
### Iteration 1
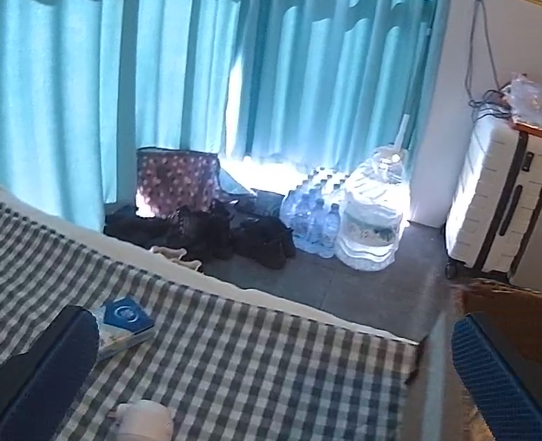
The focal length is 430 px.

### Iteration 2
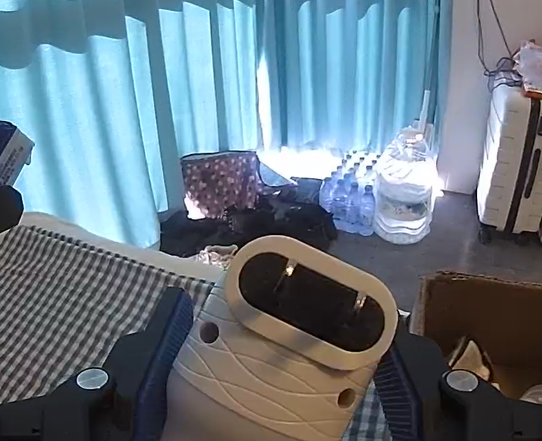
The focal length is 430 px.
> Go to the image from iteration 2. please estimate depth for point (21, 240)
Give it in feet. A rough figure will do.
2ft.
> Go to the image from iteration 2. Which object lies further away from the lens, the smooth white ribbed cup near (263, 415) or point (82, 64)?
Point (82, 64).
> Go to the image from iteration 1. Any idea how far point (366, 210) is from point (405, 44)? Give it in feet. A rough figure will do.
3ft.
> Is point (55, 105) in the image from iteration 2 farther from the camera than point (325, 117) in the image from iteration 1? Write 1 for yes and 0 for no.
0
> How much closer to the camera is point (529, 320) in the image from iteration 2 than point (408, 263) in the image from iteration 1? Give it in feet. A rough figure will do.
4ft.
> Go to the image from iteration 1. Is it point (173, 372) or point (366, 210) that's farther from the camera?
Point (366, 210).
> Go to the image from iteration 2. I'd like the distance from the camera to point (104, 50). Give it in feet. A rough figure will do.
4ft.
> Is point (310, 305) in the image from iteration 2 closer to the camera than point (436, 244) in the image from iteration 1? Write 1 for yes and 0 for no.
1
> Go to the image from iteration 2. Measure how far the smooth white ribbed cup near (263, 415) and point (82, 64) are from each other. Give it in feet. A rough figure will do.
4ft.
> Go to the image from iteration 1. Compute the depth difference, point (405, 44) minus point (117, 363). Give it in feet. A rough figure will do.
4ft.
